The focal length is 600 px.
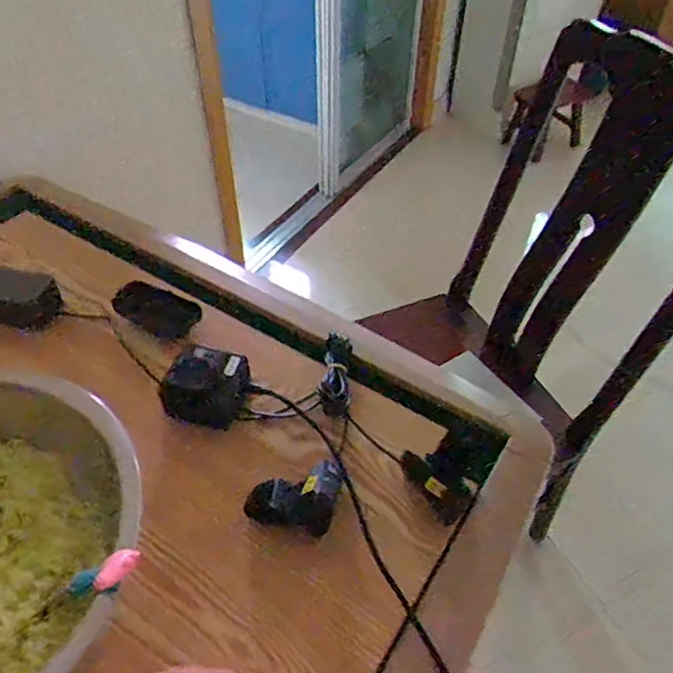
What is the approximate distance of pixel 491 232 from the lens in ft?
3.555

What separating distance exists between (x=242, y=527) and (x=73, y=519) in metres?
0.154

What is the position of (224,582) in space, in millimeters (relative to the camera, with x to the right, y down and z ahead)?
(-100, 221, 538)

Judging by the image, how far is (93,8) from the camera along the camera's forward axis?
4.088 ft

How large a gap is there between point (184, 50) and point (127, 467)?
1093 millimetres

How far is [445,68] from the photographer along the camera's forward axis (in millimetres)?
2578

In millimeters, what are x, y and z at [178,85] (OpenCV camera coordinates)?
(-367, -585, 1395)

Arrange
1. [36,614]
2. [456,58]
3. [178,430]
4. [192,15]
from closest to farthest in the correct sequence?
1. [36,614]
2. [178,430]
3. [192,15]
4. [456,58]

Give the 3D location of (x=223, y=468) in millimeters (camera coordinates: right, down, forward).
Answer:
(-117, 138, 623)

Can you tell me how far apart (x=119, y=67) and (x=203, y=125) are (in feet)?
0.754

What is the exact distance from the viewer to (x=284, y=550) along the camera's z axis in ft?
1.808

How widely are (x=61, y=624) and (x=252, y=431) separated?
24.5 centimetres

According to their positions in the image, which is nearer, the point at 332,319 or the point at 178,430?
the point at 178,430

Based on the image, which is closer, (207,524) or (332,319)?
(207,524)

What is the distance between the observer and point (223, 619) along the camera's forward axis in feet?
1.692

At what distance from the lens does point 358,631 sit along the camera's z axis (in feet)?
1.683

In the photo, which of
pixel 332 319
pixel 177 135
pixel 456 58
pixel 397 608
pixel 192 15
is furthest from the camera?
pixel 456 58

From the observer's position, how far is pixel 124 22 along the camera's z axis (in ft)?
4.190

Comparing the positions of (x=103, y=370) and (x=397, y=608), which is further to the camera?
(x=103, y=370)

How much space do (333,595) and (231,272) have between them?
48.1 centimetres

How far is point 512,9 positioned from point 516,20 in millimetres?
107

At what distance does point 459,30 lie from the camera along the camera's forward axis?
2479 mm

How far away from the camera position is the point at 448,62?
2.577 m
